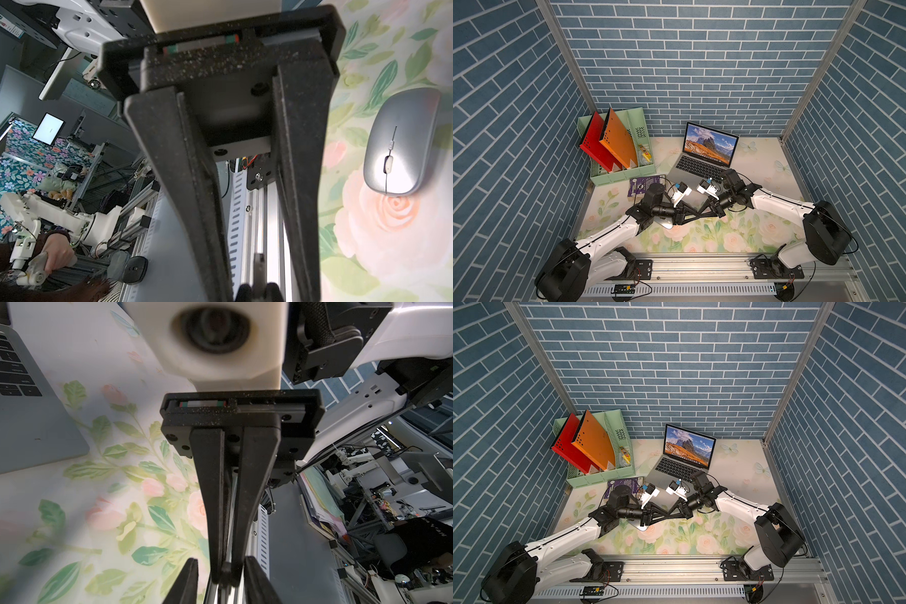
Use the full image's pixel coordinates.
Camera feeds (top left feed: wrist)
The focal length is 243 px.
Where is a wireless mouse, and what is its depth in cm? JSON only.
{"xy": [401, 140], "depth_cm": 23.7}
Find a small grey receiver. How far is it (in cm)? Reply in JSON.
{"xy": [258, 269], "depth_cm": 9.6}
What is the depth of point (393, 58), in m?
0.314
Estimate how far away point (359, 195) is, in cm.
26.8
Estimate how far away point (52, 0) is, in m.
0.247
